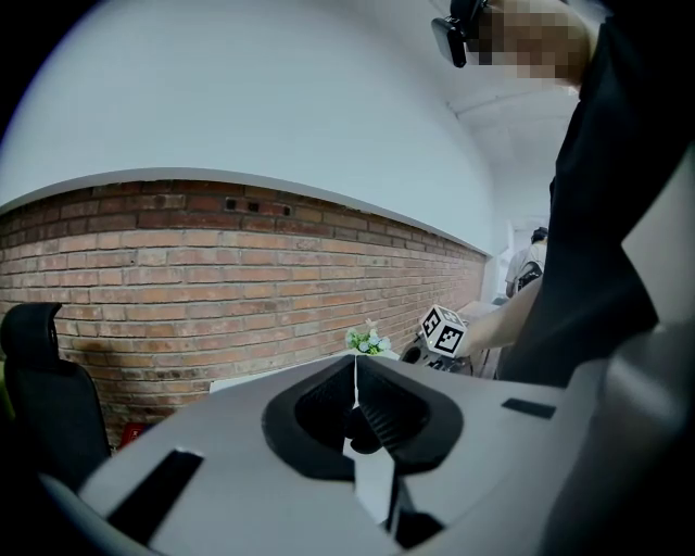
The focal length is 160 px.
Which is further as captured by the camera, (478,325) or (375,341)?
(375,341)

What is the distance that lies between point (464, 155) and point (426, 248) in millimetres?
1160

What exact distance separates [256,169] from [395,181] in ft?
1.873

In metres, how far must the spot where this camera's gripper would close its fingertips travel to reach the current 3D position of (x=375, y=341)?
0.530

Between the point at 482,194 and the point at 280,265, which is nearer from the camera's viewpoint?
the point at 280,265

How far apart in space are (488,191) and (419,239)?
2004 millimetres

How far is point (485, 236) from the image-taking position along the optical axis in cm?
173.4

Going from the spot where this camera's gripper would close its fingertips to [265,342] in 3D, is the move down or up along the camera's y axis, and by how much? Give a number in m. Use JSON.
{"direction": "down", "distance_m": 0.200}

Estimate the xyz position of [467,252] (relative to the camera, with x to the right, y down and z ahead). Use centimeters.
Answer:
(137.9, -28.4, 166.3)

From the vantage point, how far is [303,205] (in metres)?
0.595

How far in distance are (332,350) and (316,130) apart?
898 mm

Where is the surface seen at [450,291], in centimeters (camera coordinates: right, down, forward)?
(98.5, 14.6, 145.4)

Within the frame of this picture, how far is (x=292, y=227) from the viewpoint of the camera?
0.583 metres

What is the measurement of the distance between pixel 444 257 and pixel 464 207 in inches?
18.87

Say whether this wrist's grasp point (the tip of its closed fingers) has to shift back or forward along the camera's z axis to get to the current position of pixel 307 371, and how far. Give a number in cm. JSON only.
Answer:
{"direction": "back", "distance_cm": 2.6}

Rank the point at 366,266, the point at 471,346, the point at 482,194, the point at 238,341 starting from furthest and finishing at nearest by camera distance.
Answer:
the point at 482,194, the point at 366,266, the point at 238,341, the point at 471,346

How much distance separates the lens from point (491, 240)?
1.973 metres

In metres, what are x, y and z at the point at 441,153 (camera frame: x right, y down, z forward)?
(0.658, -0.883, 0.916)

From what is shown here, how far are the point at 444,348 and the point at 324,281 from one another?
51.3 centimetres

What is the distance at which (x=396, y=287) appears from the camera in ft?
3.150

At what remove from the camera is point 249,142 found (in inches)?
13.18

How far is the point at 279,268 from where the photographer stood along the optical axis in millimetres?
574

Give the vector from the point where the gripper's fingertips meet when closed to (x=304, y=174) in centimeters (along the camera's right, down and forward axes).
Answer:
(-14.5, -36.7, 33.3)

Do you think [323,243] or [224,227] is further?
[323,243]

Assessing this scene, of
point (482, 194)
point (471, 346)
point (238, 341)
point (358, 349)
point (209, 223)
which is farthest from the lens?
point (482, 194)

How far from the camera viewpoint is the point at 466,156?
124.4cm

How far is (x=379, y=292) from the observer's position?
0.880 meters
